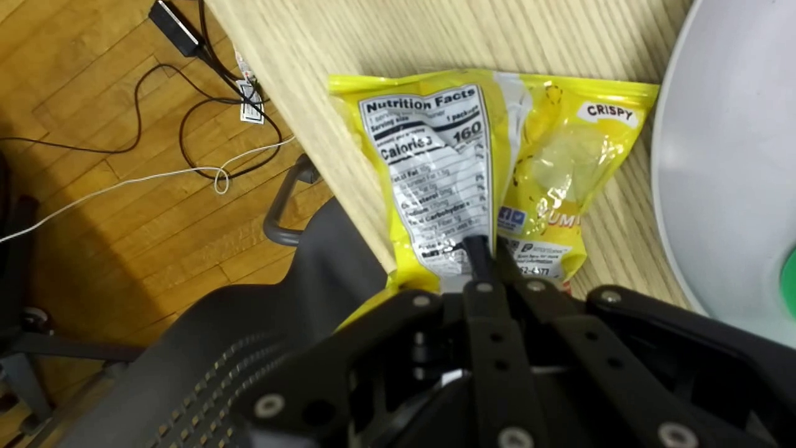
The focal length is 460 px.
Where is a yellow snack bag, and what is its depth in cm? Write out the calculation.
Pixel: (587, 117)
Endpoints: (558, 278), (589, 79)
Apparent size = √((589 - 558)² + (278 - 79)²) = 201 px
Real size ≈ 7.4 cm
Distance = focal length · real size / apparent size = 460 · 7.4 / 201 = 16.9 cm
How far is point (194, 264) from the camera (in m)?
1.188
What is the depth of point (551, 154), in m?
0.165
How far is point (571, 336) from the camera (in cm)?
9.9
